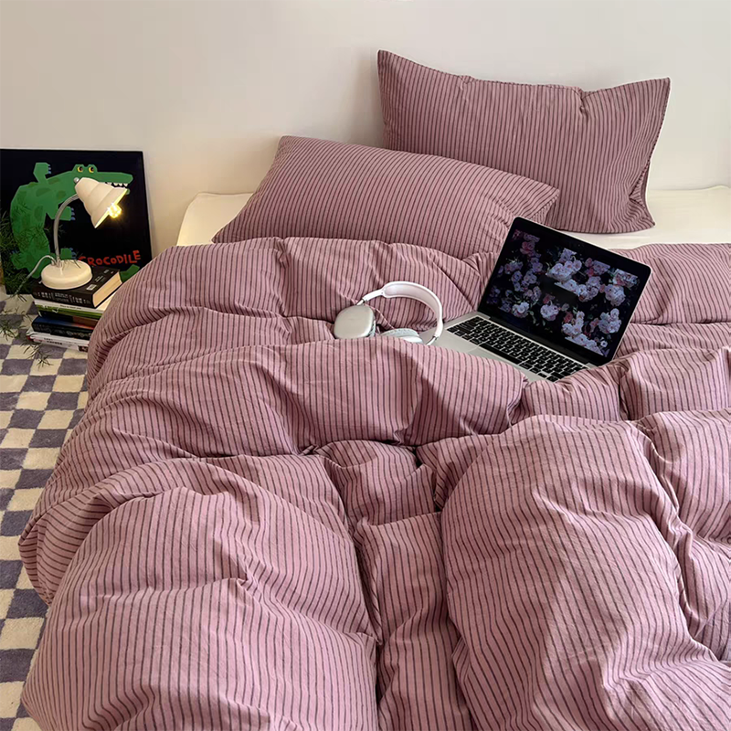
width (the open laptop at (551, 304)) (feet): 1.0
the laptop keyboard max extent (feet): 0.8
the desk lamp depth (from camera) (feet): 8.8
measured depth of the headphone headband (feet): 7.5
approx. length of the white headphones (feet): 0.6
